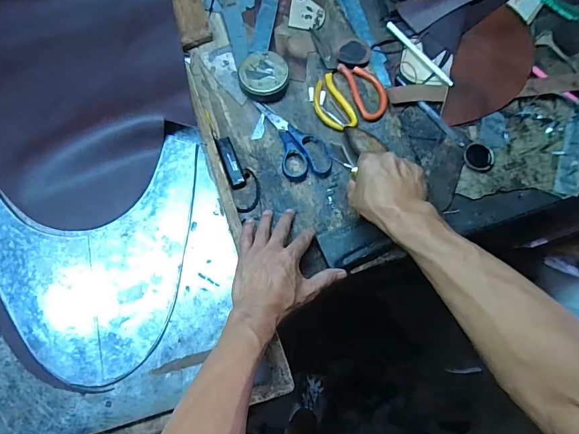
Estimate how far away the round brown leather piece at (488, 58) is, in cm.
58.6
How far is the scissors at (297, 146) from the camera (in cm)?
55.9
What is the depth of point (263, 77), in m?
0.569
